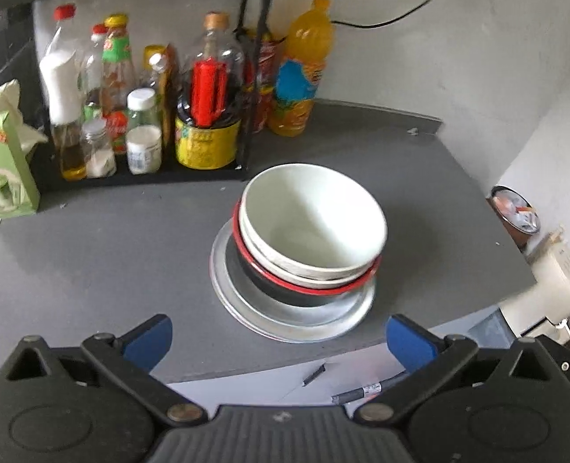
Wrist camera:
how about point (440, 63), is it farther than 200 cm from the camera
no
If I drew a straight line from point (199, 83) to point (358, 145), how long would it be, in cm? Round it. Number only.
41
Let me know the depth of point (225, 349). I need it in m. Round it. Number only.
0.36
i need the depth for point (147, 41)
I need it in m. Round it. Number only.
0.48
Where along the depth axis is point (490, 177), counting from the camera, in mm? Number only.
1157
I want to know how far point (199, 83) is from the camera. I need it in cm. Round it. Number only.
39
